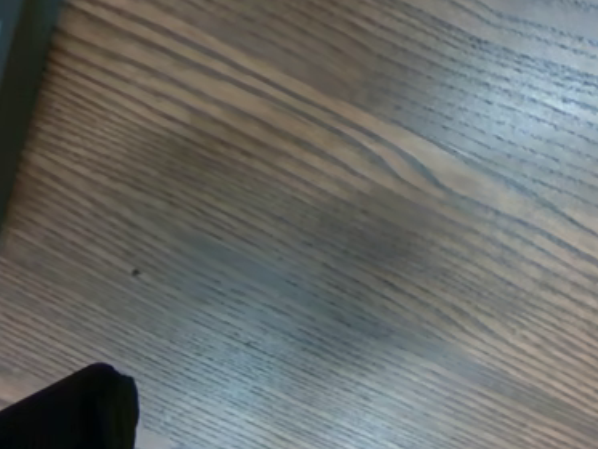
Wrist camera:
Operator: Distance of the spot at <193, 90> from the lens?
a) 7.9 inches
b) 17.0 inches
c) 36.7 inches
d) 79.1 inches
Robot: a)
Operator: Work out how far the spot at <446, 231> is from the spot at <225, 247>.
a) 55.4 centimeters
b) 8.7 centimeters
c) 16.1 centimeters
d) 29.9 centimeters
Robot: b)
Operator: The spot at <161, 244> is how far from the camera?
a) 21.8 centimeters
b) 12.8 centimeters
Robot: a)
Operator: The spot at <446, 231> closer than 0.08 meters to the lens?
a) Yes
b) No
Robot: b)
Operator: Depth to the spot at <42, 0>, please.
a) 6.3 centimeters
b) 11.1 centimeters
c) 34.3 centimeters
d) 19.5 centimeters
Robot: d)
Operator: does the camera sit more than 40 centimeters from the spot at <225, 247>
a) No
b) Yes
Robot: a)
